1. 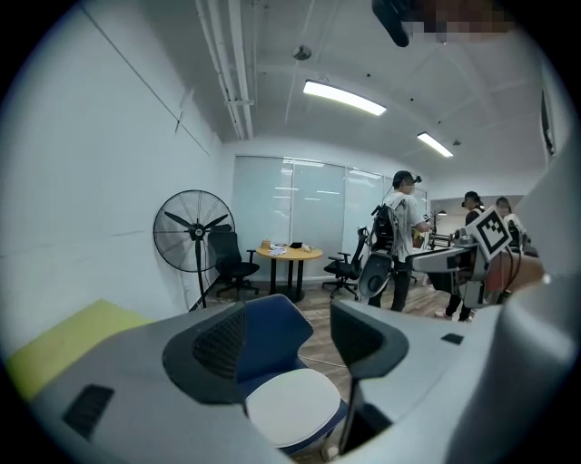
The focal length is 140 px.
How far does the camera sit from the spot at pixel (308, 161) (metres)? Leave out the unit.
2.56
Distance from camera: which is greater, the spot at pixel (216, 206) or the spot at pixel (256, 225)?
spot at pixel (256, 225)
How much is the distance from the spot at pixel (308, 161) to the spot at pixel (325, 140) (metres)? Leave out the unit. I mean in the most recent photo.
0.67
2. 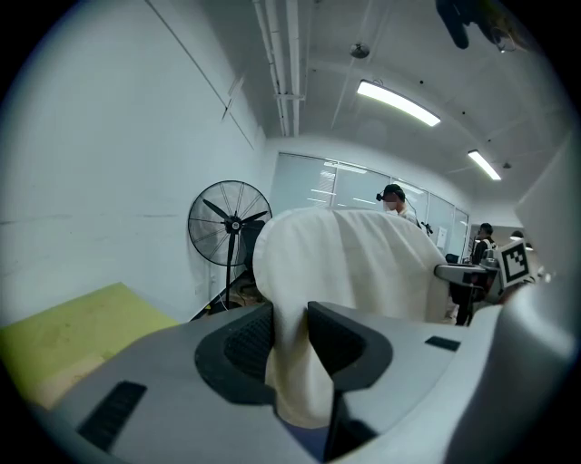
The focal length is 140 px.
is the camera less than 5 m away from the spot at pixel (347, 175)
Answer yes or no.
Yes
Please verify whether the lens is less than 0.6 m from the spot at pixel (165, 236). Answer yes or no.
No
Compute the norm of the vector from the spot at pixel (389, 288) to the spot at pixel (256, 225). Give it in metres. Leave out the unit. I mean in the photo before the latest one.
2.99
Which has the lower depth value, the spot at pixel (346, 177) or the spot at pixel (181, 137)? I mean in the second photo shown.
spot at pixel (181, 137)
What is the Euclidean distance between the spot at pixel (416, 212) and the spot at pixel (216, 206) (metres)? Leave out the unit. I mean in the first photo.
2.00
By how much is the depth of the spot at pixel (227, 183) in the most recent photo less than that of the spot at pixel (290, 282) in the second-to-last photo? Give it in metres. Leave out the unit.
1.32
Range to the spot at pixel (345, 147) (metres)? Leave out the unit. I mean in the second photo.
2.29
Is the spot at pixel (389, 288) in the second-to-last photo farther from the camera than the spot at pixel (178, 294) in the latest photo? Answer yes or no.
Yes
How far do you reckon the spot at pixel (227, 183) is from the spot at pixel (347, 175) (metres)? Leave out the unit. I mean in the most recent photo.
2.16
